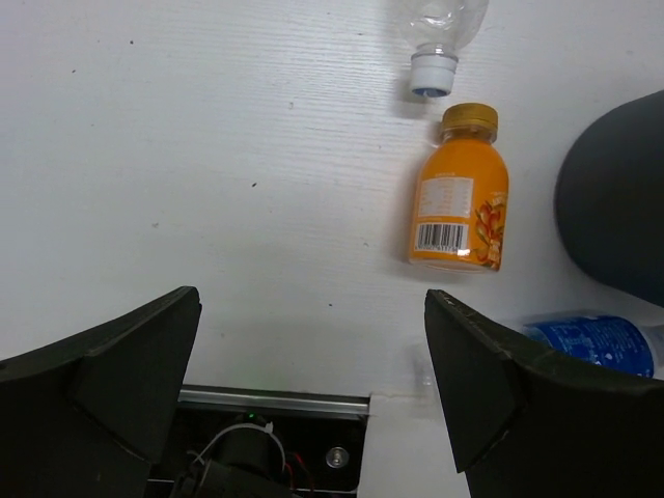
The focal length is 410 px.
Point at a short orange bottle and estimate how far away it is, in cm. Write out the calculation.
Position in the image: (460, 212)
Edge pixels: (417, 182), (507, 191)
Span in the image = √((507 − 417)² + (191 − 182)²) = 90 px
Actual span ≈ 6.0 cm
Depth = focal length × actual span ÷ span in the image = 410 × 6.0 ÷ 90 = 27.3 cm
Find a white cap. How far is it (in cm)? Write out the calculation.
Position in the image: (432, 70)
Edge pixels: (411, 74), (454, 76)
Span in the image = √((454 − 411)² + (76 − 74)²) = 43 px
Actual span ≈ 2.9 cm
Depth = focal length × actual span ÷ span in the image = 410 × 2.9 ÷ 43 = 27.7 cm
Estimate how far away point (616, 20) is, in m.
0.313
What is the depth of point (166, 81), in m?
0.309
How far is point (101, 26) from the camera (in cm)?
30.2
